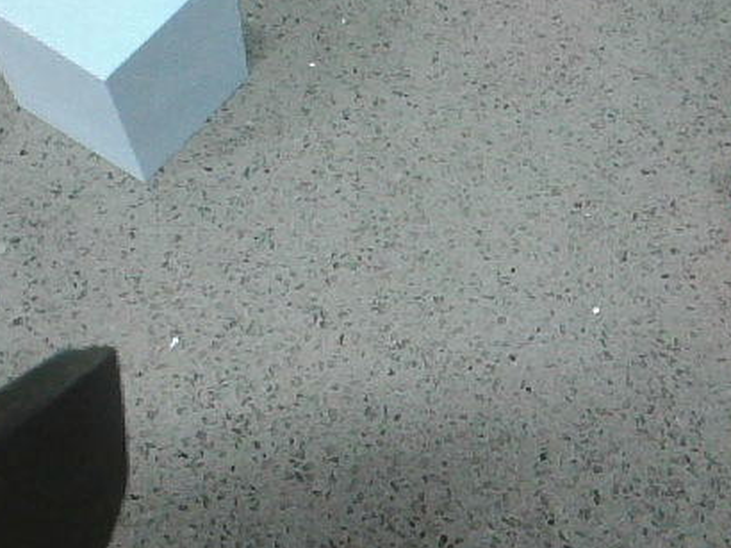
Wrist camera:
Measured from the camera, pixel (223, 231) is 31.2 cm away.
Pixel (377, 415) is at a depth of 28.5 cm.
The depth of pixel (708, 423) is 28.5 cm.
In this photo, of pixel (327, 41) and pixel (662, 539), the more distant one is pixel (327, 41).
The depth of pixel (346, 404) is 28.6 cm.
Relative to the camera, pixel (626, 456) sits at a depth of 28.0 cm.
